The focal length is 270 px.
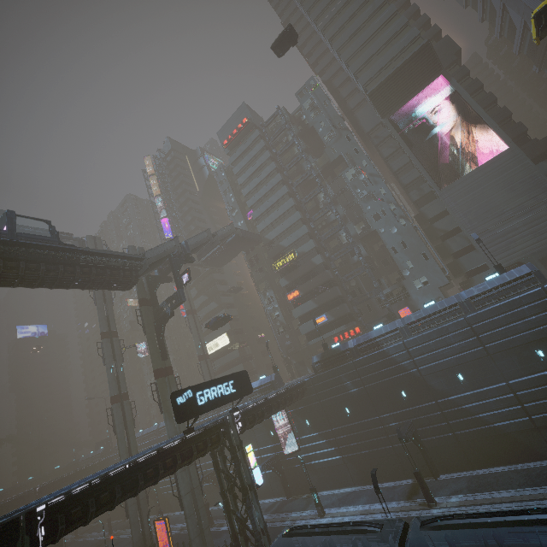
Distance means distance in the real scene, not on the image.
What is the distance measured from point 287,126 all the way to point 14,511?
188 feet

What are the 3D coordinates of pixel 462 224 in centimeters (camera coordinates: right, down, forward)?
(2436, -632, 3519)

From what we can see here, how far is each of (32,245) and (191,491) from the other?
27338mm

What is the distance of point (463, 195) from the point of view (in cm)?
3538

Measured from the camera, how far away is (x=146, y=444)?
172 feet

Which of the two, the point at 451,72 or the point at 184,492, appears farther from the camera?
the point at 451,72

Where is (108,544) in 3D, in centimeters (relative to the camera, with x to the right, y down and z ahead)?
(-2658, 4370, 4419)

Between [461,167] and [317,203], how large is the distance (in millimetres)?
28827

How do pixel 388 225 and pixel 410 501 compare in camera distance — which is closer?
pixel 410 501

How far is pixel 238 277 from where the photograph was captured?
69062 millimetres

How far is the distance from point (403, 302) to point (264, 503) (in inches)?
1287

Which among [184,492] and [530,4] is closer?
[184,492]

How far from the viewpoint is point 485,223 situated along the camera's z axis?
33812mm

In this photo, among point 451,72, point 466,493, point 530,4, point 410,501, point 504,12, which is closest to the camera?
point 466,493

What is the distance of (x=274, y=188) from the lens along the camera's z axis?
52.0m

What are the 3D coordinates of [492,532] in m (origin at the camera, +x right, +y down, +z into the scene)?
(9.24, 10.89, 11.52)

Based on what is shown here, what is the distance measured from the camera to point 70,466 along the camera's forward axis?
7162cm

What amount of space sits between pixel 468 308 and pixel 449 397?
8.46 metres

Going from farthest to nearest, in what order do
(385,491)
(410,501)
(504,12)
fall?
(504,12)
(385,491)
(410,501)

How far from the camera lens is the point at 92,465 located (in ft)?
189

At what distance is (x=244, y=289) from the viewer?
68688mm

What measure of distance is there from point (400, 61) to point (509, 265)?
102ft

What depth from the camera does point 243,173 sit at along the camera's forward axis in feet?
187
